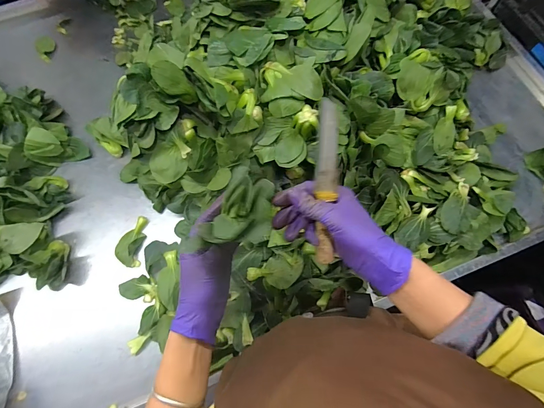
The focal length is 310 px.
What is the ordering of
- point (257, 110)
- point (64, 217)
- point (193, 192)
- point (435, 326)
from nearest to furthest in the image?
point (435, 326), point (257, 110), point (193, 192), point (64, 217)

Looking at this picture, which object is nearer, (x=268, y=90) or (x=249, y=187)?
(x=249, y=187)

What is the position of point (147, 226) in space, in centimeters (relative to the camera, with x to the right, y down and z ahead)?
(-25.8, 4.7, 63.1)

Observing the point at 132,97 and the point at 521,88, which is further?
the point at 521,88

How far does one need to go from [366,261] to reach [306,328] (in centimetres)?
9.9

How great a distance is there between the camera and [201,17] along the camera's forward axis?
0.58 meters

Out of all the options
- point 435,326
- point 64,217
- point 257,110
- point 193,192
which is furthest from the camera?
point 64,217

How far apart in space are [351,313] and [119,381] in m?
0.42

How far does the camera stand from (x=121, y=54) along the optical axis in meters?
0.80

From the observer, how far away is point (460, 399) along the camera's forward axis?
0.620 ft

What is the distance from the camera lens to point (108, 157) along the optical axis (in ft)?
2.28

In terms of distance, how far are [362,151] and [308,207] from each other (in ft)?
0.86

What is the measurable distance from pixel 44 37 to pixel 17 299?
677mm

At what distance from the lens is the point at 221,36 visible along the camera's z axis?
57.8 cm

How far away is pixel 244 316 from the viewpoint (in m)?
0.53

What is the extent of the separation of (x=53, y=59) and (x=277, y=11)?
638mm

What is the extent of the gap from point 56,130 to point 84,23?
36.8 cm

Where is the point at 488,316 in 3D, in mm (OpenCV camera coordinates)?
(215, 111, 304)

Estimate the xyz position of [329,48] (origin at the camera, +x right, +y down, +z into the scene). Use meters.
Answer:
(0.100, -0.272, 0.534)

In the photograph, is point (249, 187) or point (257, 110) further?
point (257, 110)

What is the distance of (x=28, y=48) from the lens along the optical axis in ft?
2.65

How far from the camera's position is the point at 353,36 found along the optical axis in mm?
525

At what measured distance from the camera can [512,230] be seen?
1.851 feet
